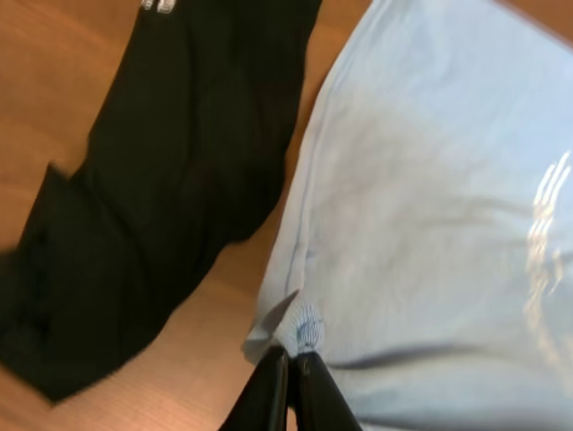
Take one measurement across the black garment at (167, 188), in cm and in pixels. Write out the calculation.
Physical size: about 16.5 cm
Edge pixels: (90, 134), (241, 239)
Size in pixels = sqrt((241 - 90)^2 + (239 - 134)^2) = 184 px
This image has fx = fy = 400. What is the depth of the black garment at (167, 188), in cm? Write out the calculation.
Depth = focal length * physical size / size in pixels = 400 * 16.5 / 184 = 35.9 cm
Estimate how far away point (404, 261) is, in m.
0.394
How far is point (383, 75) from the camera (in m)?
0.411
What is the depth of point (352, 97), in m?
0.409
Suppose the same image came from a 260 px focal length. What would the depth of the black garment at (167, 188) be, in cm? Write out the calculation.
Depth = focal length * physical size / size in pixels = 260 * 16.5 / 184 = 23.3 cm
